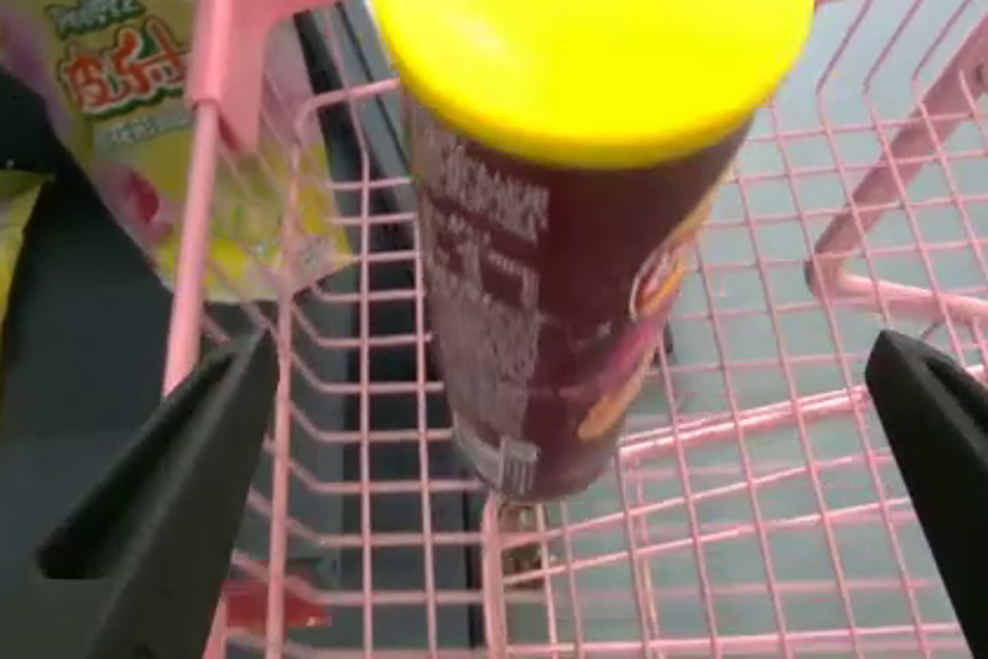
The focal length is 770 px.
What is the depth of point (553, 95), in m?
0.108
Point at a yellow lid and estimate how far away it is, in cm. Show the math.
Location: (593, 62)
Edges: (396, 62), (791, 62)
Apparent span = 791 - 396 = 395 px
True span ≈ 5.7 cm
Distance = focal length * true span / apparent span = 770 * 5.7 / 395 = 11.1 cm
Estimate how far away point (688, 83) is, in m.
0.109
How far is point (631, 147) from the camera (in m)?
0.108
